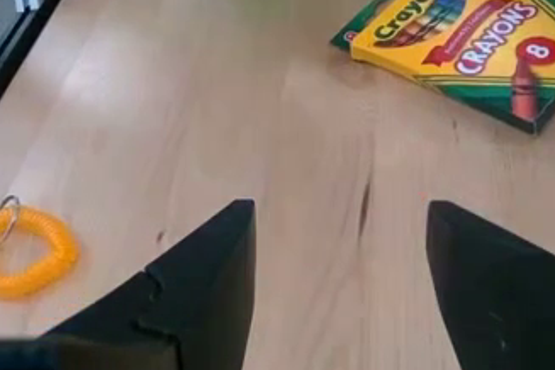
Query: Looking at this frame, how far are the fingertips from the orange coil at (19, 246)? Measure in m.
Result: 0.202 metres, roughly.
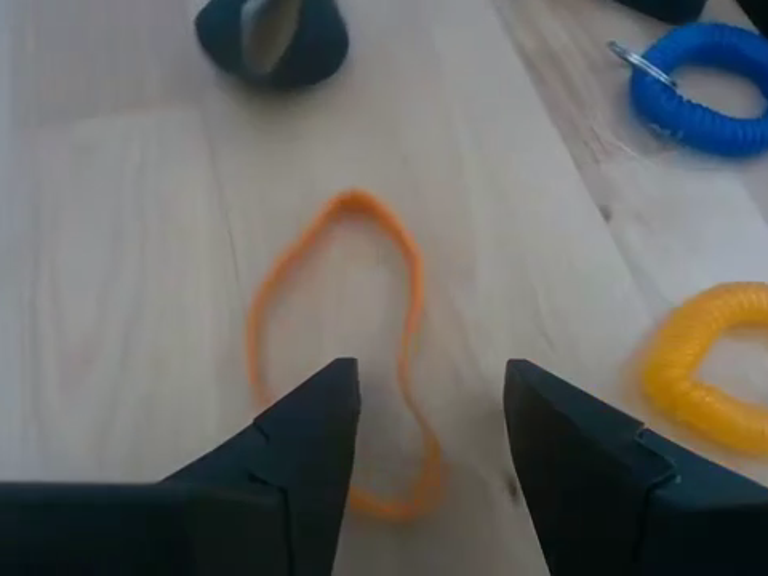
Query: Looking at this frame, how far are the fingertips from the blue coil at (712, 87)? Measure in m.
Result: 0.133 metres, roughly.
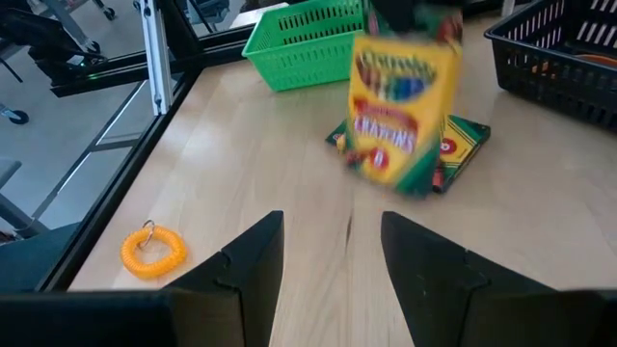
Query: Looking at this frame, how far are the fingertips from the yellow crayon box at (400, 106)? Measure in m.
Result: 0.120 metres, roughly.
